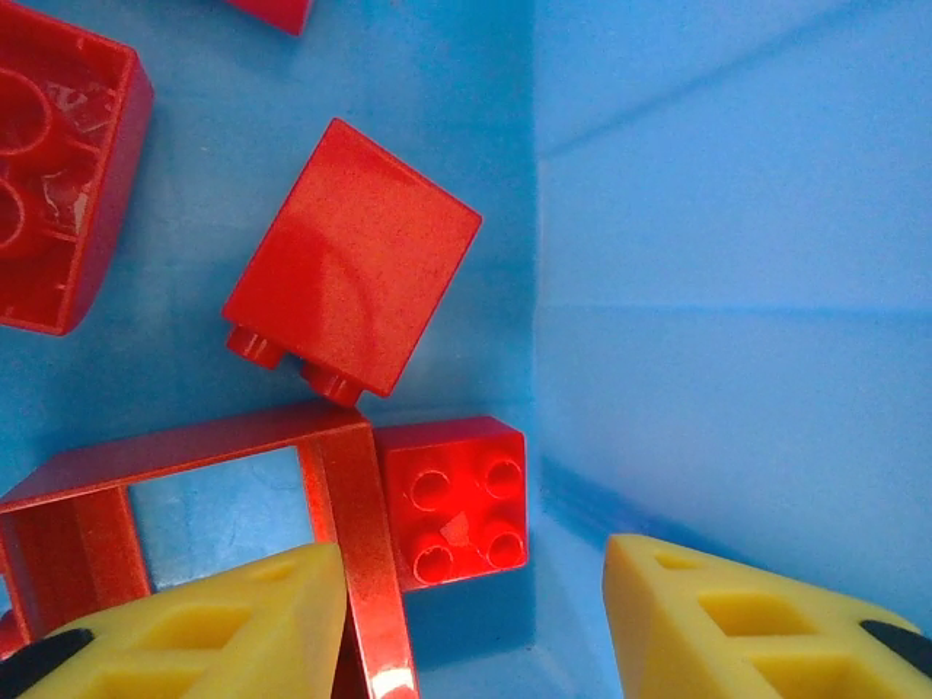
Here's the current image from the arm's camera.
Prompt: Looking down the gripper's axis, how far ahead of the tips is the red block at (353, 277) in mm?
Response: 24

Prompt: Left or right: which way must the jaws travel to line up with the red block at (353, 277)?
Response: left

